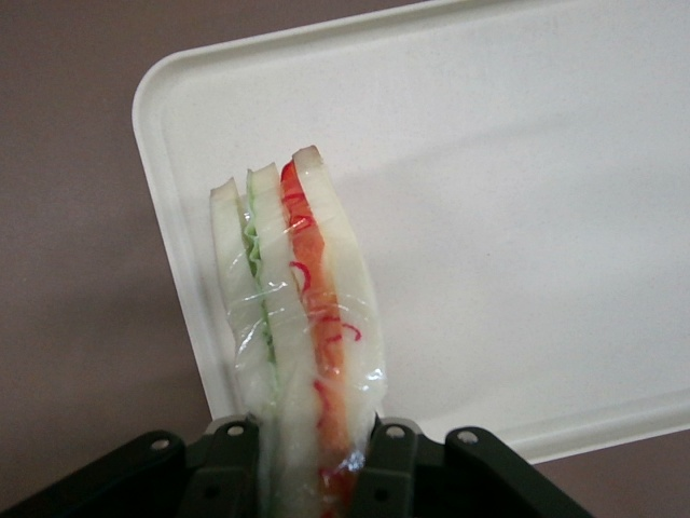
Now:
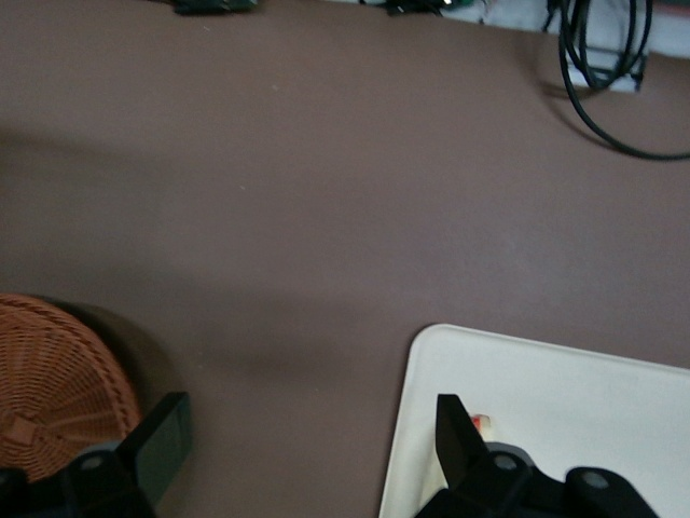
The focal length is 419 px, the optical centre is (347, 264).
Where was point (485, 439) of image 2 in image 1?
[334, 242]
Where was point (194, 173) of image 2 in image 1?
out of view
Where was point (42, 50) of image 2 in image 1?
out of view
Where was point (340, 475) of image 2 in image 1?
[134, 405]
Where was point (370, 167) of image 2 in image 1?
out of view
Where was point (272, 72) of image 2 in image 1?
out of view
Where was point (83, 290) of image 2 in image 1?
out of view
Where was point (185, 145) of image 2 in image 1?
out of view
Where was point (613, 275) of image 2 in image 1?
out of view
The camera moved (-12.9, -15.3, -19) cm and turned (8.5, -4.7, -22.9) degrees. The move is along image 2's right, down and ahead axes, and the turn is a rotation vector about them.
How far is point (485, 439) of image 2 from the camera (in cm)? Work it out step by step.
Same point in image 1: (334, 242)
Lens distortion: small
Corrected for the turn = (334, 242) rotated by (-8.5, 4.7, 22.9) degrees = (365, 306)
Parallax in y = 306 − 439 = -133 px
Pixels from centre = 306 − 264 = 42 px
Depth = (focal length × move down − pixels from centre × move ahead) ÷ parallax = (419 × (-15.3) − 42 × (-19)) ÷ (-133) = (-6410.7 − (-798)) ÷ (-133) = -5612.7 ÷ (-133) = 42.2 cm
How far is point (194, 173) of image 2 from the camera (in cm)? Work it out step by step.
Same point in image 1: out of view, so can't triangulate
Depth ≈ 45.4 cm
